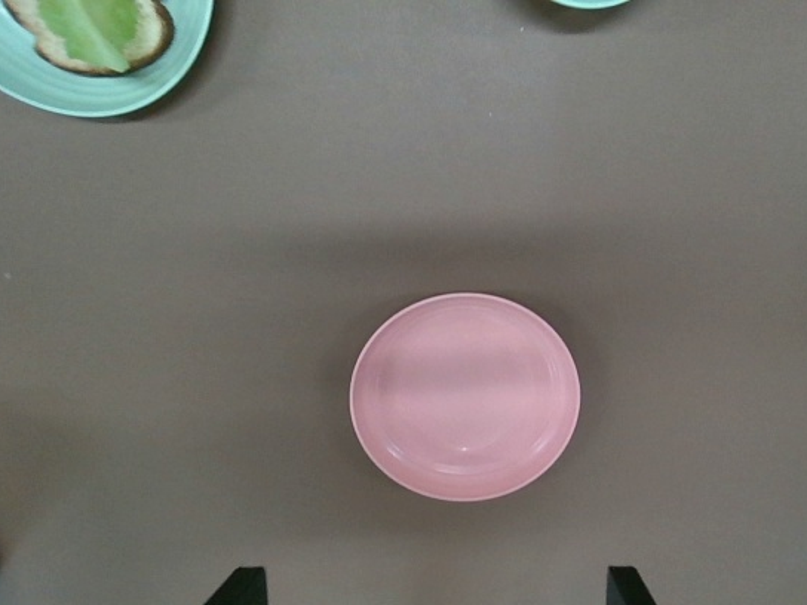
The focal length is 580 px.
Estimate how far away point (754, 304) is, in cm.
50.0
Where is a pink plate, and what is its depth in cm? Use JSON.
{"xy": [463, 396], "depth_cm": 51.7}
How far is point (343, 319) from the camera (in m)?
0.487
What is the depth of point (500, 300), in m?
0.462
